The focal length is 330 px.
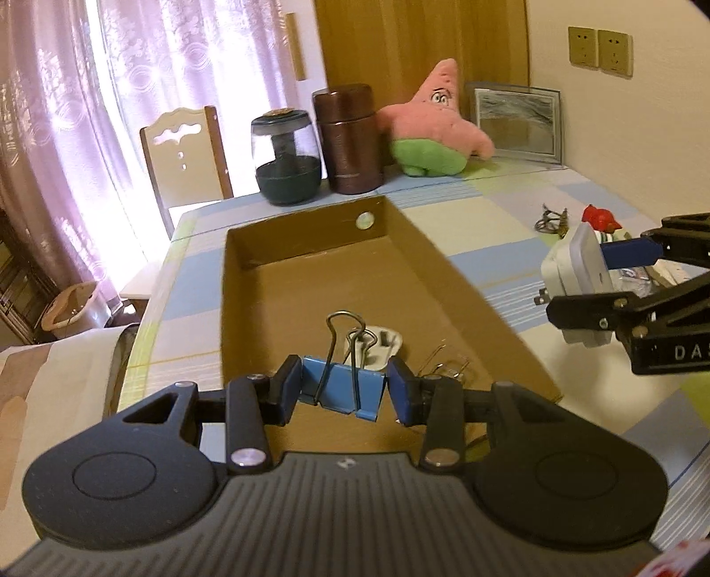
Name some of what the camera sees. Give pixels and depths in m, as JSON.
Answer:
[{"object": "checked table", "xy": [466, 209], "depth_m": 0.498}, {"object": "open brown cardboard box", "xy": [306, 249], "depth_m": 0.442}]

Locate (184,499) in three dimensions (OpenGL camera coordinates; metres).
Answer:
(-0.028, -0.038, -0.044)

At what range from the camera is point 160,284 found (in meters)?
0.440

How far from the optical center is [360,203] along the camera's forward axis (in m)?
0.431

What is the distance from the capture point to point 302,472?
5.6 centimetres

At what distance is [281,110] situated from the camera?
0.523 metres

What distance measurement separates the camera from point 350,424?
0.815 ft

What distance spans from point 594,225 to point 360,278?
0.355m

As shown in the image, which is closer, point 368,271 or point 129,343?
point 368,271

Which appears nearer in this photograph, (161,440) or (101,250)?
(161,440)

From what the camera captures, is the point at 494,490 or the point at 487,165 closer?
the point at 494,490

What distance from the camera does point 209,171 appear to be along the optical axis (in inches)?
43.52

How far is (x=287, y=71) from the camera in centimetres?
120.8

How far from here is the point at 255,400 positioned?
0.090m

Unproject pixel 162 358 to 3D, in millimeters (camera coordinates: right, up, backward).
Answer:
(-207, -86, -326)

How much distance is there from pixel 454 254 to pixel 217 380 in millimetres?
319

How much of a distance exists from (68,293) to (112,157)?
0.847 metres

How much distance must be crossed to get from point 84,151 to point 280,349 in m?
1.561
